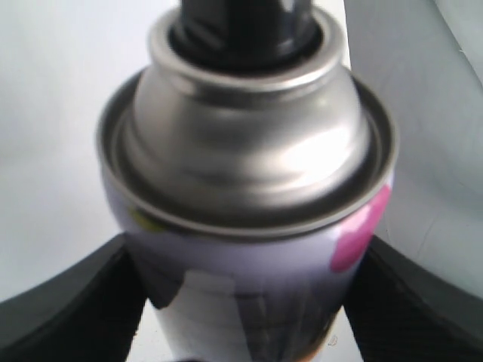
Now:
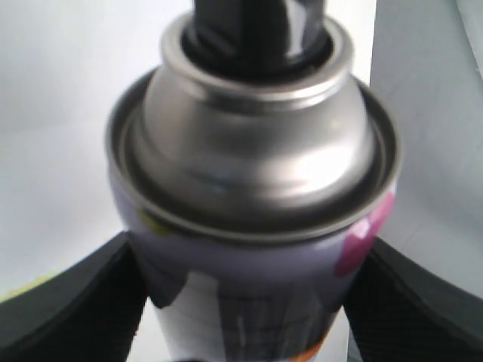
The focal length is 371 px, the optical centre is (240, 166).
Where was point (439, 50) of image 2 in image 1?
[420, 38]
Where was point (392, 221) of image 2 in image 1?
[407, 214]
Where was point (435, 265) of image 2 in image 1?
[459, 251]
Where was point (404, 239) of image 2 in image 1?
[422, 230]
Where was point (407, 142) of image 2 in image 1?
[406, 133]
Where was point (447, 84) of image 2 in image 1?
[435, 69]
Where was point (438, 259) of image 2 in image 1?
[461, 245]
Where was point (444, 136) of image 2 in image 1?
[442, 120]
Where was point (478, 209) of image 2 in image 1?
out of view
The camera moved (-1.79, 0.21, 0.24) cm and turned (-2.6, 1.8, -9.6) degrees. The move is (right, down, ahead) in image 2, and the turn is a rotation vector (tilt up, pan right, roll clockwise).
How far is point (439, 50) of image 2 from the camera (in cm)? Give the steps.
Match in image 1: (420, 38)
Lens distortion: small
Without the rotation = (420, 38) rotated by (2.6, -1.8, 9.6) degrees = (428, 52)
Parallax in x = 428 - 439 = -11 px
Pixels from centre = 428 - 240 = 188 px
Depth = (focal length * move right - pixels from centre * move ahead) / parallax = (371 * (-1.79) - 188 * 0.24) / (-11) = (-664.09 - 45.12) / (-11) = -709.21 / (-11) = 64.5 cm
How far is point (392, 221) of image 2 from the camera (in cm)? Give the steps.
Match in image 1: (407, 214)
Lens distortion: small
Without the rotation = (407, 214) rotated by (2.6, -1.8, 9.6) degrees = (384, 222)
Parallax in x = 384 - 392 = -8 px, too small to triangulate
Depth by eye ≈ 80.3 cm
